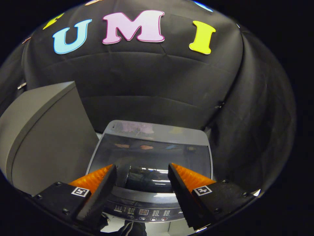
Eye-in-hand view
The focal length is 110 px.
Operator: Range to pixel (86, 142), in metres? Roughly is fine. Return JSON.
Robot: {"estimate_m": 0.26}
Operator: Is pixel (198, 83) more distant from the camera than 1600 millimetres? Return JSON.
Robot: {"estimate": false}
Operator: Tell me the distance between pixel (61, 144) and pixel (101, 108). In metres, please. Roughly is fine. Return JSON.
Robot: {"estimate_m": 0.68}
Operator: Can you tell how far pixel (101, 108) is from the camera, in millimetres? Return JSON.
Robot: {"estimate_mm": 771}
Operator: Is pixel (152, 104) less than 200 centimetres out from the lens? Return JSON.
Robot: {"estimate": true}
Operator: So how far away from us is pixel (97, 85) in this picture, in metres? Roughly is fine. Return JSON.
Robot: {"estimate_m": 0.62}
